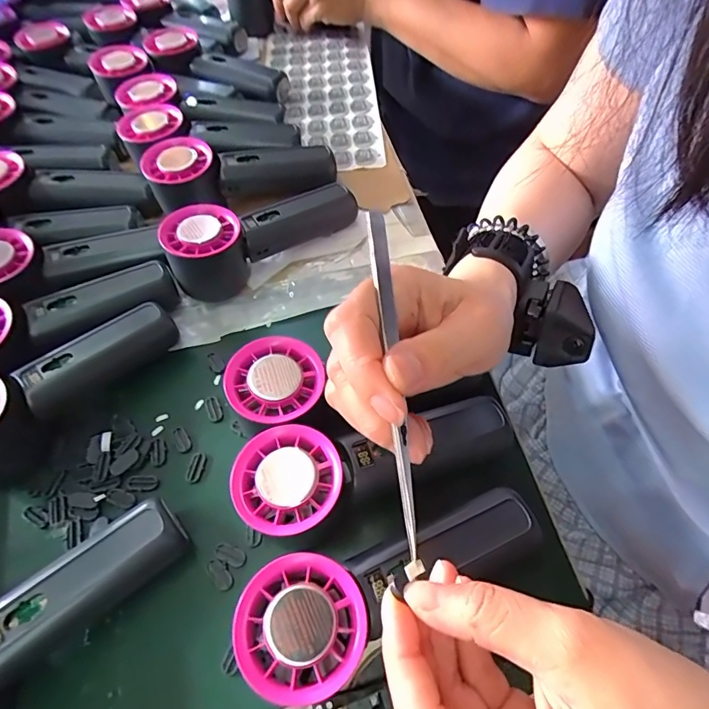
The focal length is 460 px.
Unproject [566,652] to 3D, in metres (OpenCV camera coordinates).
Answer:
(0.064, 0.089, 0.139)

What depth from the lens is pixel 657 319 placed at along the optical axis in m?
0.211

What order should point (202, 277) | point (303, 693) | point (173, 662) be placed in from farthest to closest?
point (202, 277) > point (173, 662) > point (303, 693)

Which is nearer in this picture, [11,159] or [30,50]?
[11,159]

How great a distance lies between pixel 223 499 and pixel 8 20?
2.284 ft

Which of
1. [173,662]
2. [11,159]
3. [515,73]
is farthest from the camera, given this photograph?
[515,73]

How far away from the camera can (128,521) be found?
25.4cm

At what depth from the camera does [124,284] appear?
0.342 metres

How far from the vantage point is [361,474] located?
25.0 cm

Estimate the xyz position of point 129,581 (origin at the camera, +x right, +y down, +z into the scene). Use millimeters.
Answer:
(-120, 121, 247)

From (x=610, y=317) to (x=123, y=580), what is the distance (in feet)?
0.971

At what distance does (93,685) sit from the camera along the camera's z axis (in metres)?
0.242

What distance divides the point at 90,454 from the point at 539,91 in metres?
0.544

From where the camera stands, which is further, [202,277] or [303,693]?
[202,277]

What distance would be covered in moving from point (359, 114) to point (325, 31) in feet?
0.602

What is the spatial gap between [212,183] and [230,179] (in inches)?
0.61

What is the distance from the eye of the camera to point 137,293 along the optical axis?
34.6 cm

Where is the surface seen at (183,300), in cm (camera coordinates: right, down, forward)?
(-13.8, -4.4, 37.2)

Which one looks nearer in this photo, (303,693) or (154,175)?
(303,693)

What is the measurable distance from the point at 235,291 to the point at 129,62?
31.4 centimetres

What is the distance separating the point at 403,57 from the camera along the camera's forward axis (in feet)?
2.015

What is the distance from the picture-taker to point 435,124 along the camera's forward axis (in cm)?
60.9

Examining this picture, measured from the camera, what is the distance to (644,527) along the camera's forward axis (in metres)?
0.290
